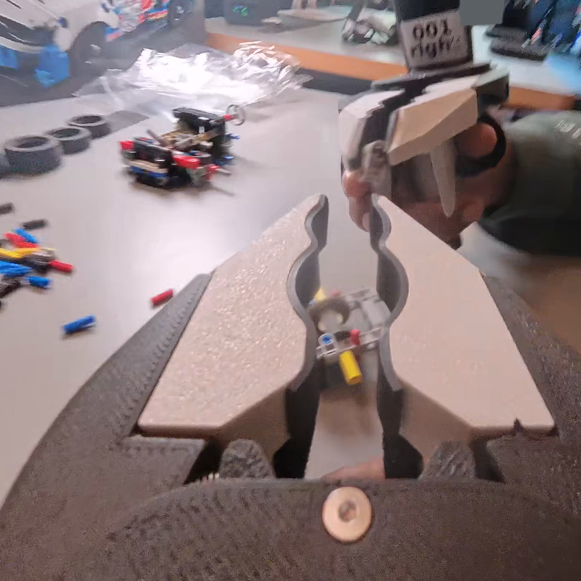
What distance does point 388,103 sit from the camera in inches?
7.34

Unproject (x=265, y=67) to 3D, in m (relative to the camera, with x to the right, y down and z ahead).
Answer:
(-0.035, -0.352, 0.603)

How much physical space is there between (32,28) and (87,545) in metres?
0.63

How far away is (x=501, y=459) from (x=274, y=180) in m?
0.38

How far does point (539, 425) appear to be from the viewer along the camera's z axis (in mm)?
62

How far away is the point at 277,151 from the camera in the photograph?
468 millimetres

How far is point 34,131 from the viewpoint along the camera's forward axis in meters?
0.48

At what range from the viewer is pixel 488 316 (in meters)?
0.08

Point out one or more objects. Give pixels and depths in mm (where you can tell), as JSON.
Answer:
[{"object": "crumpled clear bag", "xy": [202, 77]}, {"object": "half-built chassis", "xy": [180, 151], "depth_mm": 392}]

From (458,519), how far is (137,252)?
11.61 inches

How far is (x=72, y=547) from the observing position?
6.0 cm

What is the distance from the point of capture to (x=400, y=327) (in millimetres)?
81

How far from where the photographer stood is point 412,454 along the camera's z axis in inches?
7.26

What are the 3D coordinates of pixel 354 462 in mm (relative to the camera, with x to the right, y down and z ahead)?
(32, 76, 195)
